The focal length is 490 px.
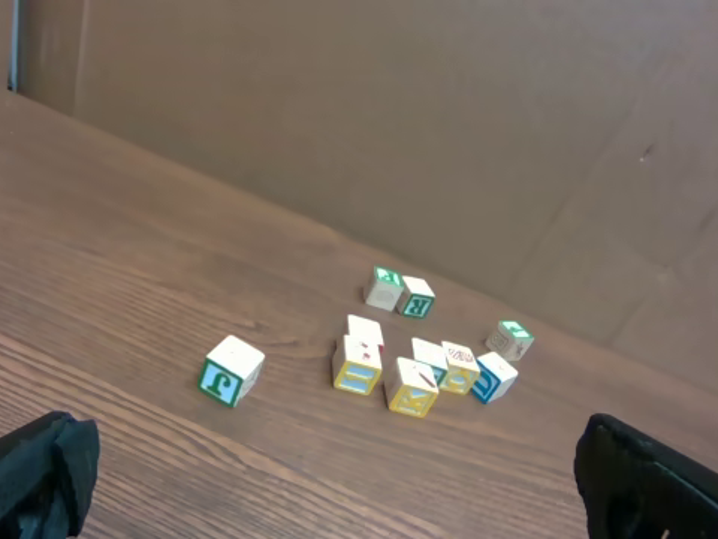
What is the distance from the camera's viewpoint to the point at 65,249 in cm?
38.1

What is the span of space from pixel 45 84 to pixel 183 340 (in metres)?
0.507

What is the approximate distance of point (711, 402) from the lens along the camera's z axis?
2.062ft

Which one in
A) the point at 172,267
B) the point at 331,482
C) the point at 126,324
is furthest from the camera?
the point at 172,267

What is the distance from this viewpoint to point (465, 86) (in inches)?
21.50

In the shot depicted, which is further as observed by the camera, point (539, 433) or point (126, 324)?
point (539, 433)

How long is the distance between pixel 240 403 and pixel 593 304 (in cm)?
48.1

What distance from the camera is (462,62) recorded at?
0.537 m

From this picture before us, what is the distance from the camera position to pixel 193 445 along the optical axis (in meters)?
0.279

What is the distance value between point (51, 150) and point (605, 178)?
24.40 inches

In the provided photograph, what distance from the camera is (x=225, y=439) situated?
0.292m

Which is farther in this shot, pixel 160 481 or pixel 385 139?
pixel 385 139

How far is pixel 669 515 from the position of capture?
0.241ft

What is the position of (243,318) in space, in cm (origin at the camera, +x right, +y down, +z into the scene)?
(-9.7, 4.1, 40.0)

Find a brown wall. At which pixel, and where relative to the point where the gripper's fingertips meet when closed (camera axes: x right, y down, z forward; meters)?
(437, 104), offset (0.097, -0.221, 0.464)

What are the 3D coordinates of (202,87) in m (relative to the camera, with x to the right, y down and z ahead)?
(-0.196, -0.228, 0.593)

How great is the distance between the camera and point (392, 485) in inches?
12.46

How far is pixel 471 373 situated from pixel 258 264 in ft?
0.743
